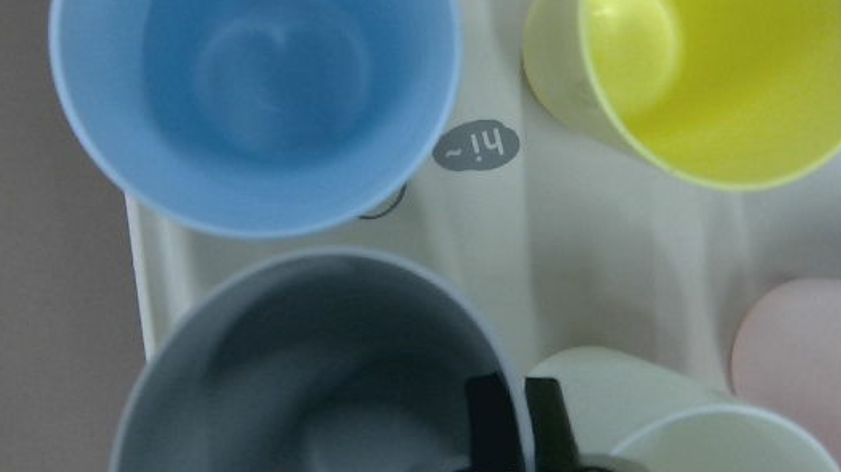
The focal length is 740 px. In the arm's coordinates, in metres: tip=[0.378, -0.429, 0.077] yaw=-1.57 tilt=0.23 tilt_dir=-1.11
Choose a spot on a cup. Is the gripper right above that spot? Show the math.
Cup: at (253, 15)
Going straight down, the gripper lands at: (470, 366)
Offset right in the image ≈ -0.057 m
Offset up in the image ≈ 0.100 m
Image right, in the arm's axes = (cos(yaw), sin(yaw)) = (cos(-1.57), sin(-1.57)) = (0.001, -1.000)
Image up, in the arm's axes = (-sin(yaw), cos(yaw)) = (1.000, 0.001)
Move = offset right × image right + offset up × image up = -0.057 × (0.001, -1.000) + 0.100 × (1.000, 0.001) = (0.100, 0.057) m
Target = tip + move = (0.378, -0.429) + (0.100, 0.057) = (0.478, -0.372) m
Length of the move = √(0.100² + 0.057²) = 0.115 m
Lined up (within 0.02 m)? 0.115 ≥ 0.02, so no
